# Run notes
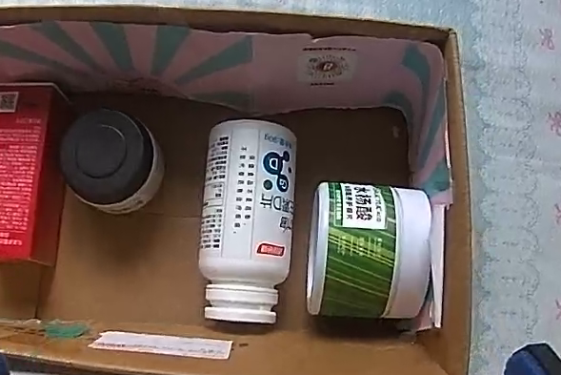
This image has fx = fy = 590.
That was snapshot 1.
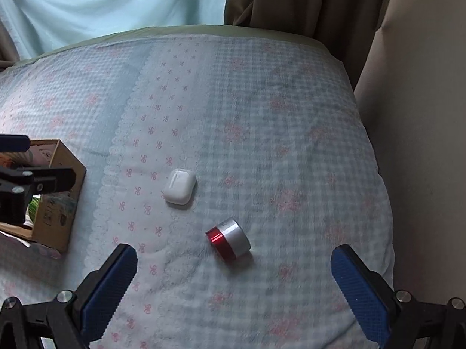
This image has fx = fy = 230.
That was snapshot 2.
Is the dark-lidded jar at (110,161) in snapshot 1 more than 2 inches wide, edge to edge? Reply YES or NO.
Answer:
YES
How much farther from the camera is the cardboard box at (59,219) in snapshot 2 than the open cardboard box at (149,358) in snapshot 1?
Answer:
1.8 inches
